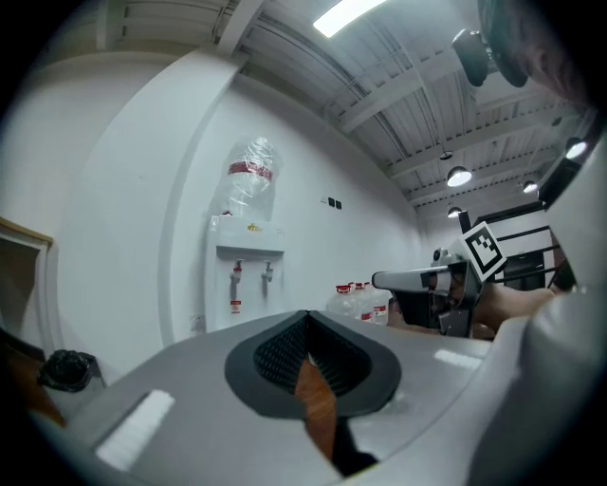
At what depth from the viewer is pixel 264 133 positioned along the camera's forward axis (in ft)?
3.612

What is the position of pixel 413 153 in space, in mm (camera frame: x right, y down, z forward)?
(2465, -2046, 2498)

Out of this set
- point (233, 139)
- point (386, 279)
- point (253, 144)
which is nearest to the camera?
point (386, 279)

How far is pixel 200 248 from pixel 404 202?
15.850 feet

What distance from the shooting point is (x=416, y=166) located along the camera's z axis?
256.2cm

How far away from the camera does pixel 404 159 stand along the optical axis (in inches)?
107.95

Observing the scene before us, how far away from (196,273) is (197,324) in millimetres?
282

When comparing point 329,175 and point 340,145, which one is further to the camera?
point 340,145

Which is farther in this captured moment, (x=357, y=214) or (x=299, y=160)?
(x=357, y=214)

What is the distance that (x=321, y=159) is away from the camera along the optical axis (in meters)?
1.544

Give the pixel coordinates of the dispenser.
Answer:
(244, 275)

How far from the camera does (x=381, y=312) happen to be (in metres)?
1.289

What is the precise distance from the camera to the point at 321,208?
4.551ft

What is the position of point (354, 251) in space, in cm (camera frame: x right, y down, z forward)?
(56.0, 10.4, 162.4)

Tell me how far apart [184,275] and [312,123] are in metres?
2.141

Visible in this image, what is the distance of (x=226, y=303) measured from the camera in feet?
1.341

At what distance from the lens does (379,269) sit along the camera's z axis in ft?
6.517

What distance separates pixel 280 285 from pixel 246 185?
42.0 cm
